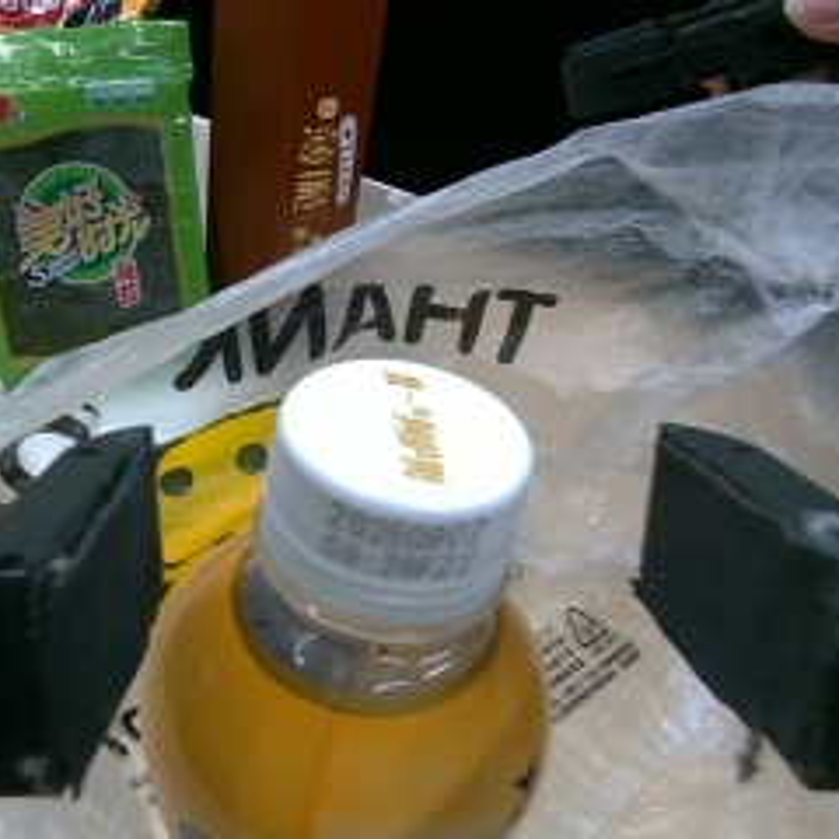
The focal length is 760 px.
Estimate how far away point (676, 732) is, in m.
0.254
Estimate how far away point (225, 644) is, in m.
0.098
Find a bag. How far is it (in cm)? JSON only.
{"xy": [770, 267], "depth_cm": 21.7}
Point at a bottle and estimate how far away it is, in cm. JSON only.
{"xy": [344, 686], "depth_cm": 8.9}
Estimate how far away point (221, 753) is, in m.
0.094
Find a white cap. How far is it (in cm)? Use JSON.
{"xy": [400, 452], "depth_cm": 8.2}
